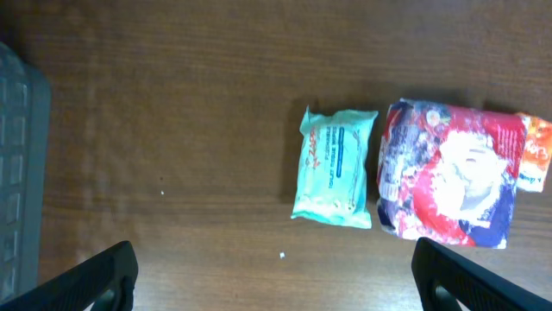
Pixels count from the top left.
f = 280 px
teleop check: sideways distance from claw to the packet at <536, 161>? Tell me briefly.
Best guess: 272 mm to the right.
teleop check: sideways distance from claw to the snack bag at <330, 198>? Tell me briefly.
Best guess: 54 mm to the right.
how far in front of the tool tip is the packet at <536, 161>, along the approach
Tell me briefly.
Still 189 mm.
